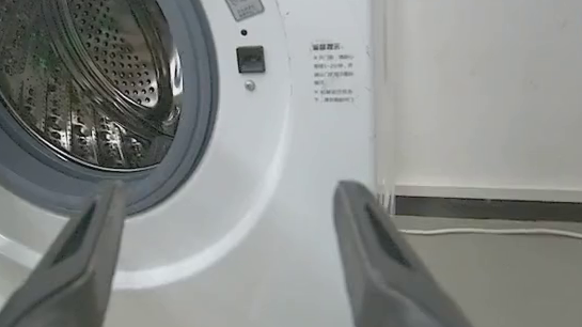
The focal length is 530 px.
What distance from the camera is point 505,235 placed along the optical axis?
1.006 meters

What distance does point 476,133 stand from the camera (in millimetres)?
967

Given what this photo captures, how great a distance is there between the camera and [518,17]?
0.869 m

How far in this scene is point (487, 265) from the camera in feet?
3.064

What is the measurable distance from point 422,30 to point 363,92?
0.554 metres

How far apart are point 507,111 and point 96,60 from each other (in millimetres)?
682

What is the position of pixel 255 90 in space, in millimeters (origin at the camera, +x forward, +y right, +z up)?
(440, -30, 61)

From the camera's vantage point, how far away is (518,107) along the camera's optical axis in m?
0.933

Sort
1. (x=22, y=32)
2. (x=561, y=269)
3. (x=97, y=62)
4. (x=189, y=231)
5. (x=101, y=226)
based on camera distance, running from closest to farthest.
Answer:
(x=101, y=226) < (x=189, y=231) < (x=22, y=32) < (x=97, y=62) < (x=561, y=269)

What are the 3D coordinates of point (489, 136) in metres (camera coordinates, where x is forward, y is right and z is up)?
(0.966, 0.339, 0.048)

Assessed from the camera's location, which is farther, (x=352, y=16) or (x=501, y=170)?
(x=501, y=170)

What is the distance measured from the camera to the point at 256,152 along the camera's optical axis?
0.466 metres

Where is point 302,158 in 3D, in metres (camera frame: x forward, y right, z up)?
(0.438, 0.009, 0.004)

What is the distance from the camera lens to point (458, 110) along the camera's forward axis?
955 millimetres

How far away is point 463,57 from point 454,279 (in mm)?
365

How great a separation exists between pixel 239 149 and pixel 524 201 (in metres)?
0.712

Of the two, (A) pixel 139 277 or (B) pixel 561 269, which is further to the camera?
(B) pixel 561 269

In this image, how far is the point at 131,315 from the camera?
0.579 meters

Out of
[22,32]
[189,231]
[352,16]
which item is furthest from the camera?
[22,32]

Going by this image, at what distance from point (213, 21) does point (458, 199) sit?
0.738m

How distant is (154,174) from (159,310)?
16.1 cm

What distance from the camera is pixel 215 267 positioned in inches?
20.23
